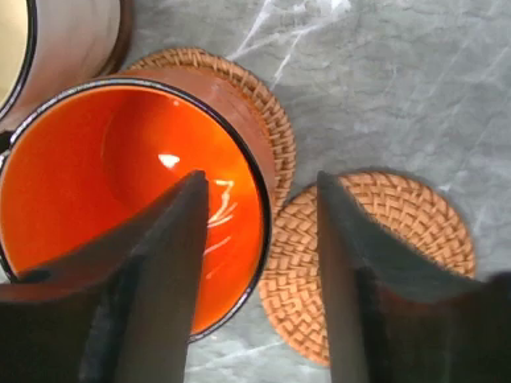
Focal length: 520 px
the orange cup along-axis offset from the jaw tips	5.4 cm
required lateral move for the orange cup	left
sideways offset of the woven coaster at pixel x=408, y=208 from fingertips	right: 6.6 cm
